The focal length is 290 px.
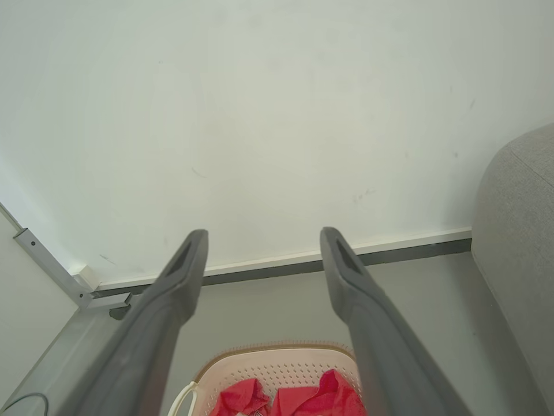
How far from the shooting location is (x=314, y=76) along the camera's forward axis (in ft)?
1.697

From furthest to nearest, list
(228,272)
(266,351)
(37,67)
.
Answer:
(228,272), (37,67), (266,351)

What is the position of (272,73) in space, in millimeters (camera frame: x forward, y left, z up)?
(525, 10, 251)

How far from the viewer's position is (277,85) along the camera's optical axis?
53.5cm

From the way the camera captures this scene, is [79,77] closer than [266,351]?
No

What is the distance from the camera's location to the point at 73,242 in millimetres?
836

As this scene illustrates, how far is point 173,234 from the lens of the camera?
77.7 centimetres

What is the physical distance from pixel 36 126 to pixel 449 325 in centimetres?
100.7

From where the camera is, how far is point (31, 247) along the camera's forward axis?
0.732 metres

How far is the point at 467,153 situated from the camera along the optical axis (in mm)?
557

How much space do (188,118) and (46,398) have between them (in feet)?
2.648

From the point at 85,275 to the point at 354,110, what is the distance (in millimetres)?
910

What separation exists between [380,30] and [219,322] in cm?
74.1

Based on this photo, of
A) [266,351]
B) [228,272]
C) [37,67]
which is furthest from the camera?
[228,272]

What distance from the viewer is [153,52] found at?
0.533 metres

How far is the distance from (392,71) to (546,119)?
0.299 meters

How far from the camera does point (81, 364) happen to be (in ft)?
2.392

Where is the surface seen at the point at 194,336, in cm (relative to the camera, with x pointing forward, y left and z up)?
(73.8, 21.8, -33.8)

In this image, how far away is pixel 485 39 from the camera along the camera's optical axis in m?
0.450

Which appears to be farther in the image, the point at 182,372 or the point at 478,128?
the point at 182,372

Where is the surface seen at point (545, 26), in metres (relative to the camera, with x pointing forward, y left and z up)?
(0.427, -0.425, 0.288)

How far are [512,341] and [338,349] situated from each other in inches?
12.12
